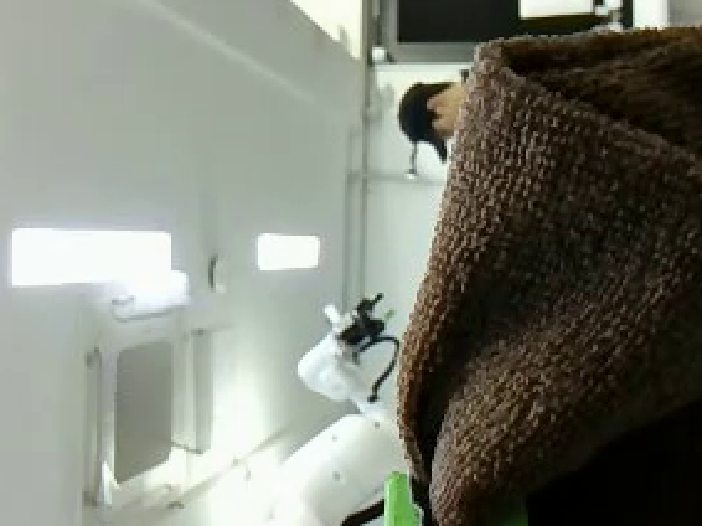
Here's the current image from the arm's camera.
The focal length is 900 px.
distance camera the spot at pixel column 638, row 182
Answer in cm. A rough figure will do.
From the lens, the spot at pixel column 638, row 182 is about 11 centimetres away.
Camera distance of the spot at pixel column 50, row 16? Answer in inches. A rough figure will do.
The spot at pixel column 50, row 16 appears at a camera distance of 104 inches.
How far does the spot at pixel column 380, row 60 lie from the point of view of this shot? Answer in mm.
Along the camera's viewing axis, the spot at pixel column 380, row 60 is 5809 millimetres out.
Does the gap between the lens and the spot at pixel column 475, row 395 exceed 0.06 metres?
Yes.
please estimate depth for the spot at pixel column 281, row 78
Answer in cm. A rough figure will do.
From the viewpoint of this photo, the spot at pixel column 281, row 78 is 449 centimetres away.
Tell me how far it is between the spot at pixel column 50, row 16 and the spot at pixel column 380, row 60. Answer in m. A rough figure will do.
The actual distance between the spot at pixel column 50, row 16 and the spot at pixel column 380, row 60 is close to 3.41 metres.
